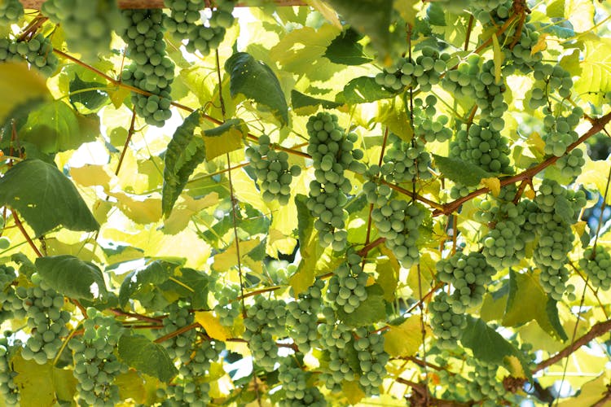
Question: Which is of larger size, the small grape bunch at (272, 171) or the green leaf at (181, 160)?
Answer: the green leaf

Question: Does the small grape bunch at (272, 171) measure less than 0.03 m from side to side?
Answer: no

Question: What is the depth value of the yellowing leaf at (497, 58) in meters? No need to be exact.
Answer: about 1.3 m

